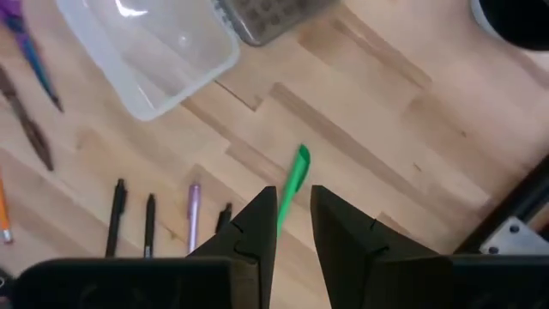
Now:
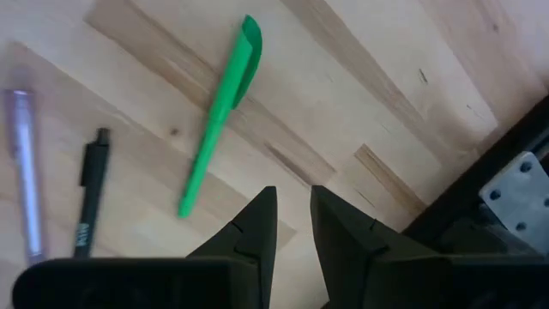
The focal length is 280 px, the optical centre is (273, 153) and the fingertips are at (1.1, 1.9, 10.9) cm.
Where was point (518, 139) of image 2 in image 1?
[508, 208]
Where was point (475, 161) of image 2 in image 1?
[478, 225]
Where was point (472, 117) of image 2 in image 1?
[464, 192]
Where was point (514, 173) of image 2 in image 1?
[506, 233]
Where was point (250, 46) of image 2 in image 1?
[304, 160]
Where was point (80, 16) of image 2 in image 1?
[223, 150]
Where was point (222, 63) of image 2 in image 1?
[290, 169]
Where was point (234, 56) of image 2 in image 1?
[296, 165]
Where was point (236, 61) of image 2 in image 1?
[296, 168]
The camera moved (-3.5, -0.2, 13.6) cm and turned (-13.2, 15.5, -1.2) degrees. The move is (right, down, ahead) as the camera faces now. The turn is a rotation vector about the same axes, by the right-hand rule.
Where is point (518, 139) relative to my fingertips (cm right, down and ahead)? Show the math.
Same point in image 1: (508, 208)
Lens distortion: small
Without the rotation = (508, 208) rotated by (13.2, -15.5, 1.2) degrees = (398, 142)
Parallax in x = 398 − 518 = -120 px
Pixels from centre = 398 − 273 = 125 px
Depth = (focal length × move right − pixels from centre × move ahead) / parallax = (280 × (-3.5) − 125 × 13.6) / (-120) = (-980 − 1700) / (-120) = -2680 / (-120) = 22.3 cm
Right of the camera ≈ 19.8 cm
Down from the camera ≈ -1.1 cm
From the fingertips = (right, down, depth) − fingertips = (19.8, -1.1, 22.3) − (1.1, 1.9, 10.9) = (18.7, -3.0, 11.4) cm
Is that point where the fingertips would close? no
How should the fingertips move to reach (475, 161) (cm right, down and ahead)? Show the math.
Same point in image 1: (478, 225)
Lens distortion: small
Without the rotation = (478, 225) rotated by (13.2, -15.5, 1.2) degrees = (374, 156)
Parallax in x = 374 − 475 = -101 px
Pixels from centre = 374 − 273 = 101 px
Depth = (focal length × move right − pixels from centre × move ahead) / parallax = (280 × (-3.5) − 101 × 13.6) / (-101) = (-980 − 1373.6) / (-101) = -2353.6 / (-101) = 23.3 cm
Right of the camera ≈ 17.0 cm
Down from the camera ≈ 0.7 cm
From the fingertips = (right, down, depth) − fingertips = (17.0, 0.7, 23.3) − (1.1, 1.9, 10.9) = (15.9, -1.2, 12.4) cm
Is that point where the fingertips would close? no
